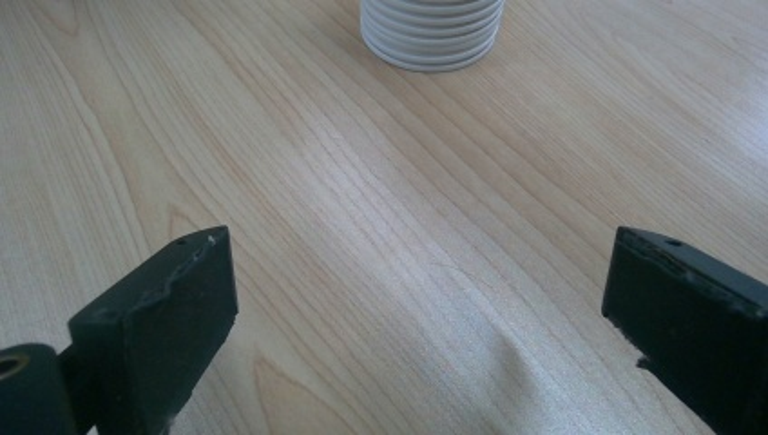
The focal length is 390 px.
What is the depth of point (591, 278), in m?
0.14
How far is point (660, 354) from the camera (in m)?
0.08
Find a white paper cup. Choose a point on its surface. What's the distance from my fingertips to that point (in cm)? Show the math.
Where the fingertips would meet: pixel (414, 247), depth: about 11.2 cm
White paper cup: pixel (430, 35), depth: about 17.9 cm
Forward = object depth - fingertip depth = 17.9 - 11.2 = 6.7 cm
Right of the fingertips: about 1.3 cm
Down from the fingertips: about -9.2 cm
Distance = sqrt(forward^2 + right^2 + down^2) = sqrt(6.7^2 + 1.3^2 + (-9.2)^2) = 11.5 cm
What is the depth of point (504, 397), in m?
0.12
